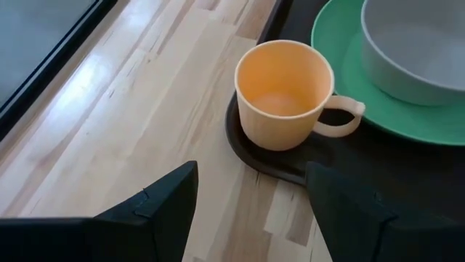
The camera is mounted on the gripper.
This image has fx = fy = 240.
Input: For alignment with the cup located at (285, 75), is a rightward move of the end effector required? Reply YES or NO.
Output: YES
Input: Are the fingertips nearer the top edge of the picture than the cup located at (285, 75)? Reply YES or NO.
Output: NO
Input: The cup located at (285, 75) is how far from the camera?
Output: about 10 in
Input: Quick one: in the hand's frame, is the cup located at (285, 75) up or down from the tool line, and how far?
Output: up 1 in
